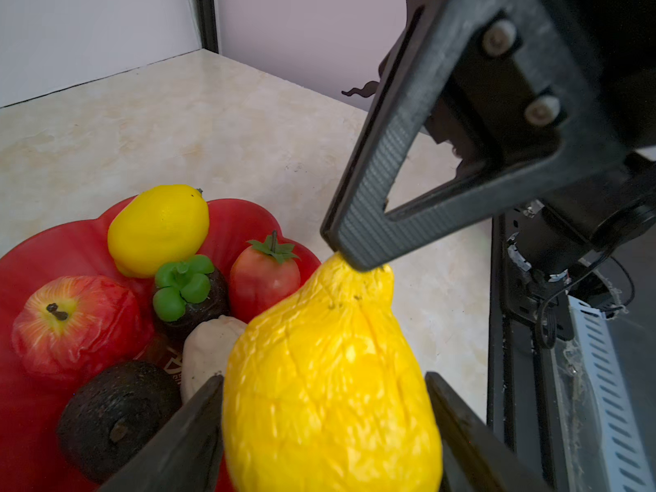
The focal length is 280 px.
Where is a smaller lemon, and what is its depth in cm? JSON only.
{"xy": [157, 233], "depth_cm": 21.6}
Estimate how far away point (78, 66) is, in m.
0.50
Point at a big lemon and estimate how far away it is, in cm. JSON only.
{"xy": [329, 417], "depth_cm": 6.3}
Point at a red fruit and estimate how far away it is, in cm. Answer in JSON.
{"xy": [78, 330], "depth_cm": 16.5}
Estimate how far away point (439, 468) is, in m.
0.07
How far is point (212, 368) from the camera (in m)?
0.16
